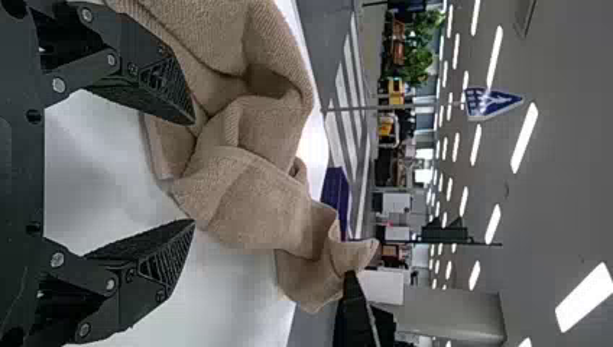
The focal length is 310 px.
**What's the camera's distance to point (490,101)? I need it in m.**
2.96m.

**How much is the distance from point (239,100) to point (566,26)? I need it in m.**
4.73m.

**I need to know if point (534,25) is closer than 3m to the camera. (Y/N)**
N.

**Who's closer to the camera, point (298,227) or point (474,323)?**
Point (298,227).

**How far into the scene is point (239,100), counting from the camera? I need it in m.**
0.23m.

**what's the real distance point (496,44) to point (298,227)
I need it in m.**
7.22m.

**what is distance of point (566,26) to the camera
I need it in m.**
3.52m.

